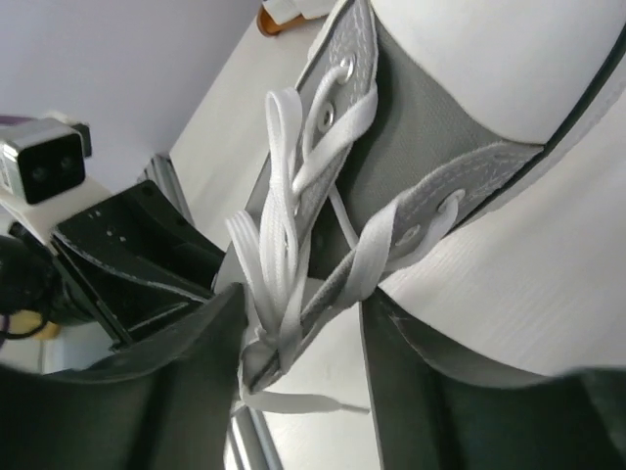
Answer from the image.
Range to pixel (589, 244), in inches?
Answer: 9.7 inches
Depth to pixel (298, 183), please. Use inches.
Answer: 4.4 inches
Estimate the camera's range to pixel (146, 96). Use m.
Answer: 0.768 metres
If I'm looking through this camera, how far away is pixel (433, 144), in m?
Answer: 0.097 metres
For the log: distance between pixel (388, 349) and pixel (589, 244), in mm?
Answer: 223 millimetres
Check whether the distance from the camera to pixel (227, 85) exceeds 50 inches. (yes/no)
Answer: no
